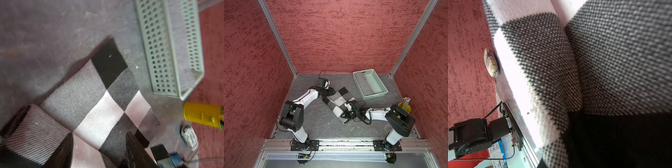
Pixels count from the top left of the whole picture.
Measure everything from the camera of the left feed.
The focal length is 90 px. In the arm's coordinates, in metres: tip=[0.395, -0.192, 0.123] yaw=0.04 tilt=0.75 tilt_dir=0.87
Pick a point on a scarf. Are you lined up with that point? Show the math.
Scarf: pixel (89, 108)
Going straight down, the gripper lands at: (71, 114)
Error right in the picture ≈ 0.037 m
Error up in the picture ≈ 0.007 m
Picture right, in the arm's axes = (cos(yaw), sin(yaw)) = (cos(0.04), sin(0.04)) = (0.999, 0.040)
Picture up, in the arm's axes = (-sin(yaw), cos(yaw)) = (-0.040, 0.999)
Move = error right * picture right + error up * picture up = 0.037 * (0.999, 0.040) + 0.007 * (-0.040, 0.999) = (0.037, 0.008) m
New position = tip + move = (0.395, -0.192) + (0.037, 0.008) = (0.432, -0.184) m
Distance to move = sqrt(0.037^2 + 0.008^2) = 0.038 m
Lined up (within 0.02 m)? 0.038 >= 0.02, so no
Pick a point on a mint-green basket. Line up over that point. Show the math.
Mint-green basket: pixel (155, 50)
Going straight down, the gripper lands at: (71, 114)
Error right in the picture ≈ 0.242 m
Error up in the picture ≈ 0.153 m
Picture right, in the arm's axes = (cos(yaw), sin(yaw)) = (cos(0.04), sin(0.04)) = (0.999, 0.040)
Picture up, in the arm's axes = (-sin(yaw), cos(yaw)) = (-0.040, 0.999)
Move = error right * picture right + error up * picture up = 0.242 * (0.999, 0.040) + 0.153 * (-0.040, 0.999) = (0.236, 0.163) m
New position = tip + move = (0.395, -0.192) + (0.236, 0.163) = (0.631, -0.029) m
Distance to move = sqrt(0.236^2 + 0.163^2) = 0.287 m
Lined up already (within 0.02 m)? 0.287 >= 0.02, so no
